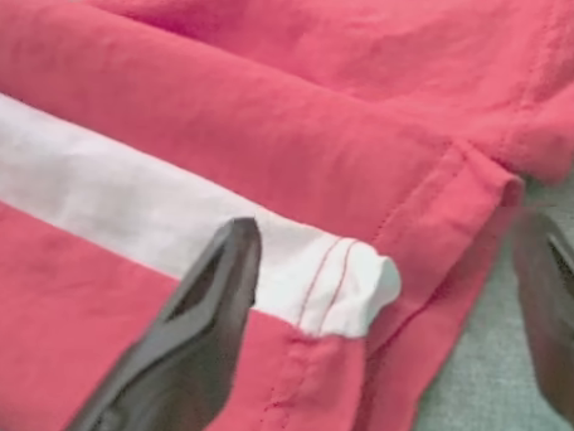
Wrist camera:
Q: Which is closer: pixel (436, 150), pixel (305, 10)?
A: pixel (436, 150)
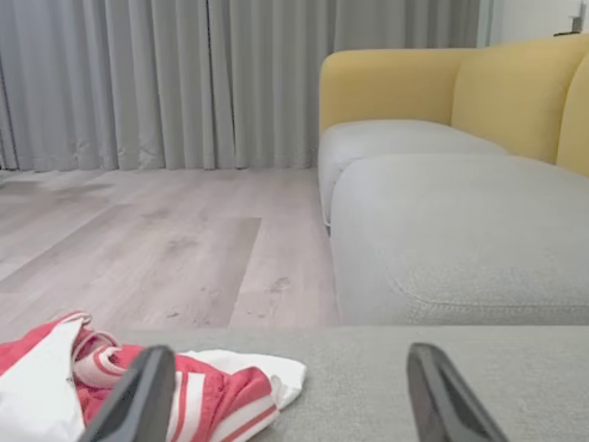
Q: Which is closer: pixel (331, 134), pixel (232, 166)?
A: pixel (331, 134)
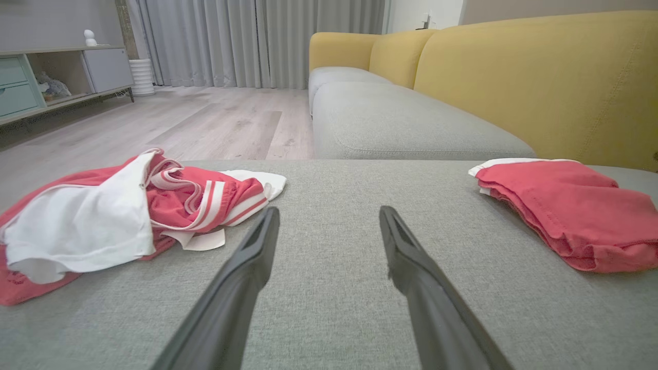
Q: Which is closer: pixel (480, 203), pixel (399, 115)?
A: pixel (480, 203)
